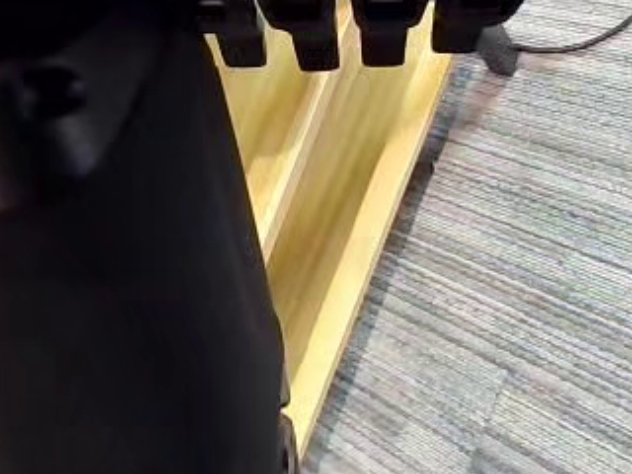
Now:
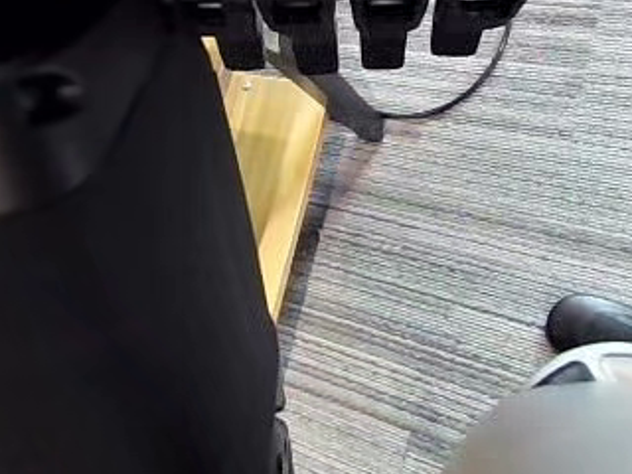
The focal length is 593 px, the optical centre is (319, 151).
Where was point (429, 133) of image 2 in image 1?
[567, 70]
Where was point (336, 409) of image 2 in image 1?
[433, 339]
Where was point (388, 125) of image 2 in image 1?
[522, 59]
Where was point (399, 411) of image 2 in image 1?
[498, 350]
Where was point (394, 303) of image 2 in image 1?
[505, 242]
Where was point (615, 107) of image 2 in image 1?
out of view
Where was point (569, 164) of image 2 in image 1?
out of view
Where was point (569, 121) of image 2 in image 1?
out of view
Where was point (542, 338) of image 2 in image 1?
out of view
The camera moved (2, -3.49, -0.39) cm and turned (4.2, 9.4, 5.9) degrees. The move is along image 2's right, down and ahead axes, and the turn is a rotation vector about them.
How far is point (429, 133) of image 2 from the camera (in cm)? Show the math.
Match in image 1: (567, 70)
Lens distortion: small
With the camera's turn undone = (567, 70) rotated by (-4.2, -9.4, -5.9) degrees = (451, 98)
Disparity in y = 98 - 133 = -35 px
Pixels from centre = 98 - 151 = -53 px
Depth = (focal length * move down - pixels from centre * move ahead) / disparity = (593 * (-3.49) - (-53) * (-0.39)) / (-35) = (-2069.57 - 20.67) / (-35) = -2090.24 / (-35) = 59.7 cm
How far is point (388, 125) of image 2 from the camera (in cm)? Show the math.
Match in image 1: (522, 59)
Lens distortion: small
With the camera's turn undone = (522, 59) rotated by (-4.2, -9.4, -5.9) degrees = (409, 91)
Disparity in y = 91 - 125 = -34 px
Pixels from centre = 91 - 151 = -60 px
Depth = (focal length * move down - pixels from centre * move ahead) / disparity = (593 * (-3.49) - (-60) * (-0.39)) / (-34) = (-2069.57 - 23.4) / (-34) = -2092.97 / (-34) = 61.6 cm
